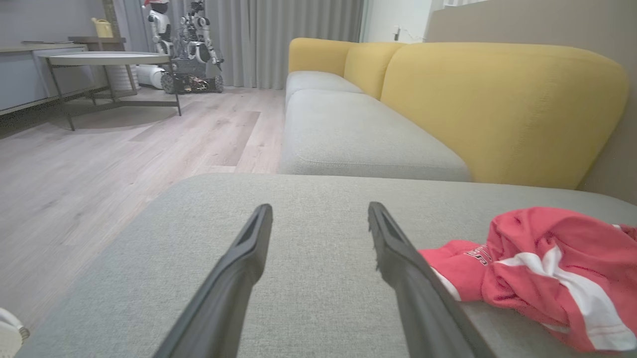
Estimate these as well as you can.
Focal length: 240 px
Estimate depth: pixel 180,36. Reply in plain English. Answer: I'd say 289.5 cm.
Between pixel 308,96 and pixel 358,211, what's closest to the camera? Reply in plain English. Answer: It's pixel 358,211.
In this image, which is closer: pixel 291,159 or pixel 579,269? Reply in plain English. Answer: Pixel 579,269 is nearer.
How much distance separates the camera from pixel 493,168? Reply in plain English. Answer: About 70.9 cm.
